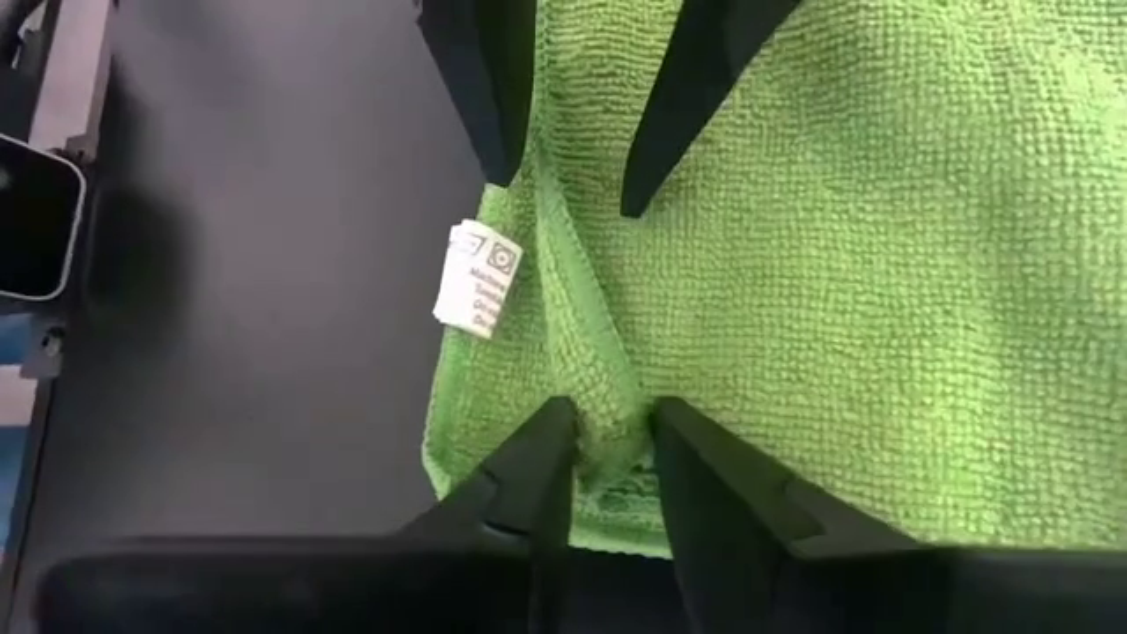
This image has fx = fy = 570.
<question>how long is the label seen at <478, 280>
Round it. Write numbers in words.</question>
<answer>Two centimetres.</answer>
